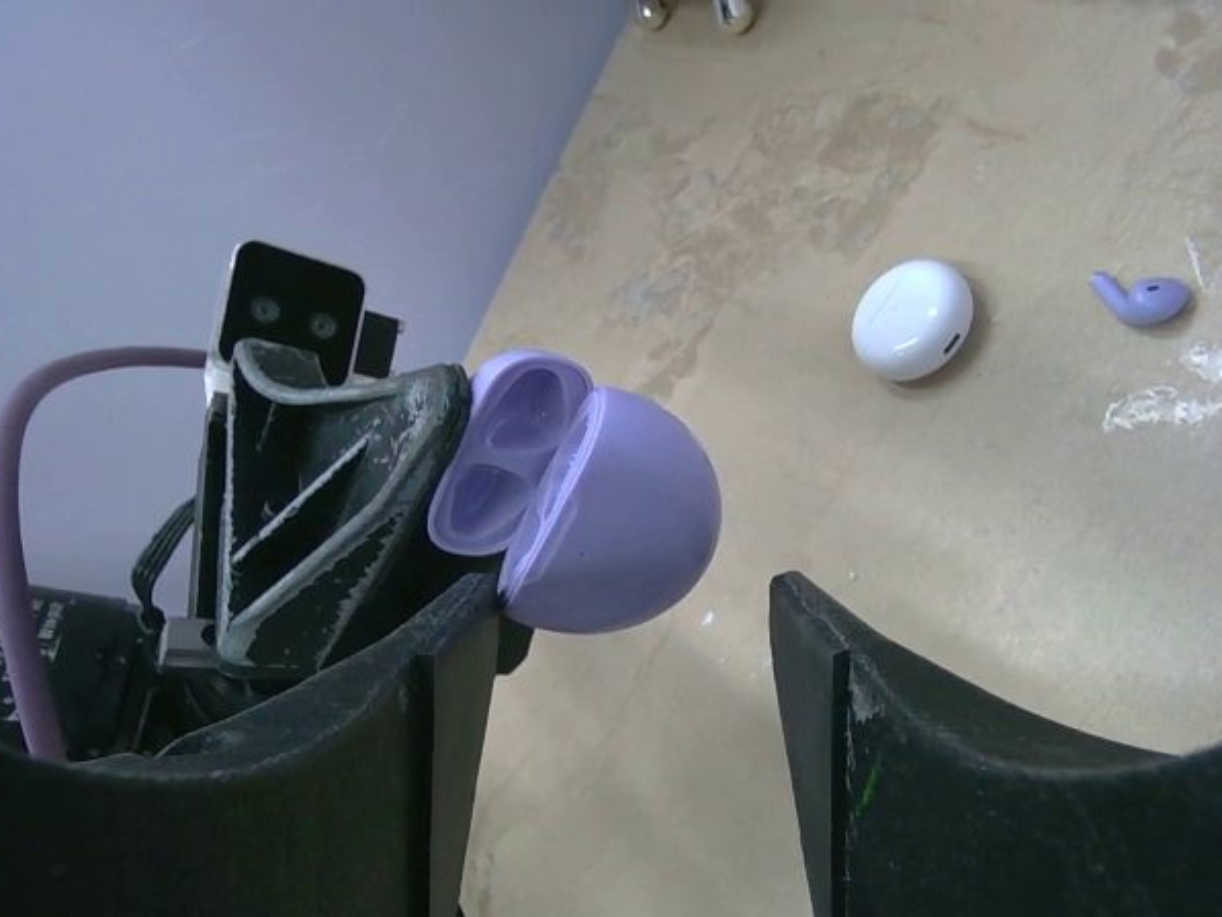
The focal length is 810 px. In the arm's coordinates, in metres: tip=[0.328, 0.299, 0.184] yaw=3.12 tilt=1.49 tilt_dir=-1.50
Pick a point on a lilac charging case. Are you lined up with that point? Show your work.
Lilac charging case: pixel (574, 479)
Where the gripper would land if lowered vertically: (633, 587)
Offset right in the image ~ 0.014 m, ignoring height (the point only appears left of the landing spot because of the viewpoint)
Offset up in the image ~ 0.006 m
Image right, in the arm's axes = (cos(yaw), sin(yaw)) = (cos(3.12), sin(3.12)) = (-1.000, 0.022)
Image up, in the arm's axes = (-sin(yaw), cos(yaw)) = (-0.022, -1.000)
Move = offset right * image right + offset up * image up = 0.014 * (-1.000, 0.022) + 0.006 * (-0.022, -1.000) = (-0.014, -0.006) m
Target = tip + move = (0.328, 0.299) + (-0.014, -0.006) = (0.314, 0.293) m
Distance to move = sqrt((-0.014)**2 + (-0.006)**2) = 0.015 m
Lined up (within 0.02 m)? 0.015 < 0.02, so yes
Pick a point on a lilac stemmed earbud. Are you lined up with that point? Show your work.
Lilac stemmed earbud: pixel (1155, 297)
Where the gripper would land if lowered vertically: (633, 587)
Offset right in the image ~ 0.075 m
Offset up in the image ~ 0.122 m
Image right, in the arm's axes = (cos(yaw), sin(yaw)) = (cos(3.12), sin(3.12)) = (-1.000, 0.022)
Image up, in the arm's axes = (-sin(yaw), cos(yaw)) = (-0.022, -1.000)
Move = offset right * image right + offset up * image up = 0.075 * (-1.000, 0.022) + 0.122 * (-0.022, -1.000) = (-0.078, -0.120) m
Target = tip + move = (0.328, 0.299) + (-0.078, -0.120) = (0.250, 0.179) m
Distance to move = sqrt((-0.078)**2 + (-0.120)**2) = 0.143 m
Lined up (within 0.02 m)? 0.143 >= 0.02, so no
